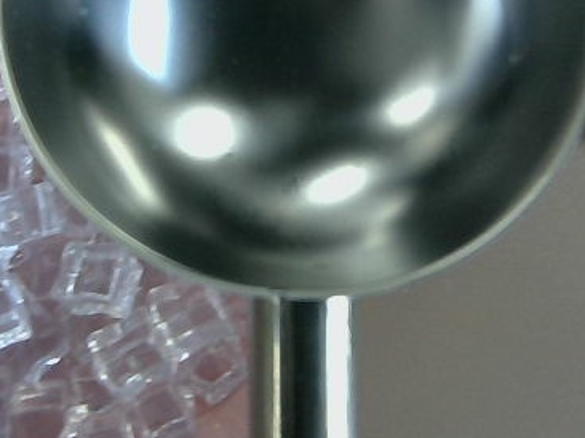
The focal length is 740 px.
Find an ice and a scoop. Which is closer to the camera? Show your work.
Ice: at (98, 283), depth ~ 27.1 cm
Scoop: at (298, 11), depth ~ 13.4 cm
Compare the depths: 13.4 < 27.1
Closer to the camera: scoop
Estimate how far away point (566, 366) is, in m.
0.326
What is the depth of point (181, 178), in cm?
13.2
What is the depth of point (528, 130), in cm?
13.2
